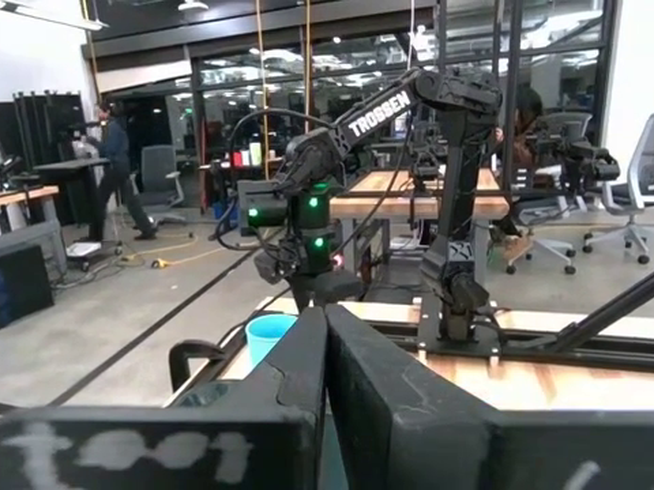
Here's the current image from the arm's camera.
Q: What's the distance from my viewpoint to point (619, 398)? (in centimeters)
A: Estimated at 64.1 centimeters.
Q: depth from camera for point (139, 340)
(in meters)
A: Close to 2.540 meters.
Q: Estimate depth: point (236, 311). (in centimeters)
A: I'd estimate 295.3 centimeters.
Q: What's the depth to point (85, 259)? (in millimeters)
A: Depth: 3791 millimeters.
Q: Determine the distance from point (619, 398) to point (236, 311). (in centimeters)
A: approx 253.9 centimeters
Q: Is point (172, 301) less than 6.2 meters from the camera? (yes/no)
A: Yes
